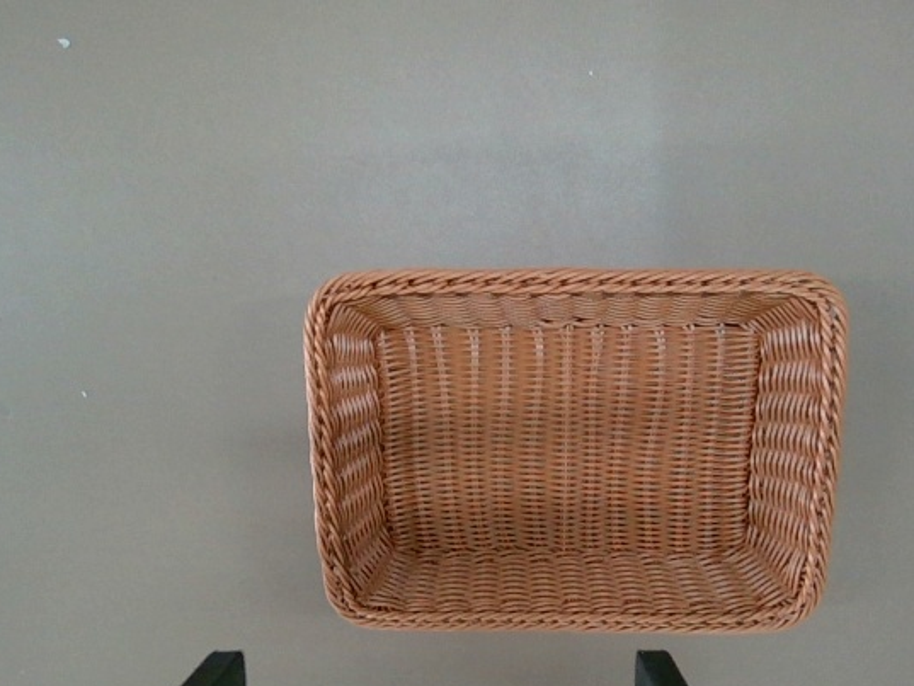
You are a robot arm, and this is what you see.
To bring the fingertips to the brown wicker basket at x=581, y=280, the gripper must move 7.0 centimetres right, 12.4 centimetres up and 25.7 centimetres forward.
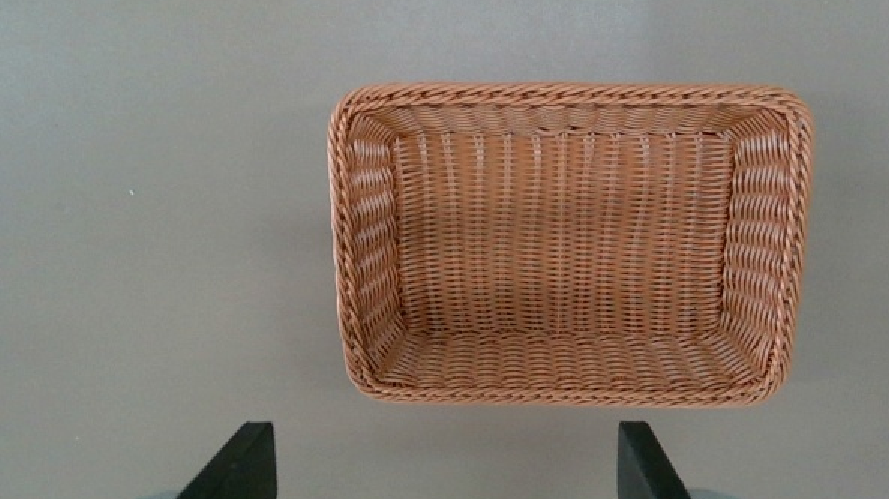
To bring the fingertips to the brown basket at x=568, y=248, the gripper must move 8.0 centimetres right, 0.7 centimetres up and 32.0 centimetres forward.
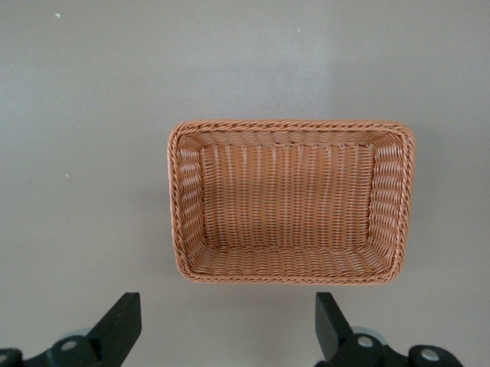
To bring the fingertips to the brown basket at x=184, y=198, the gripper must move 8.2 centimetres left, 2.1 centimetres up and 27.6 centimetres forward.
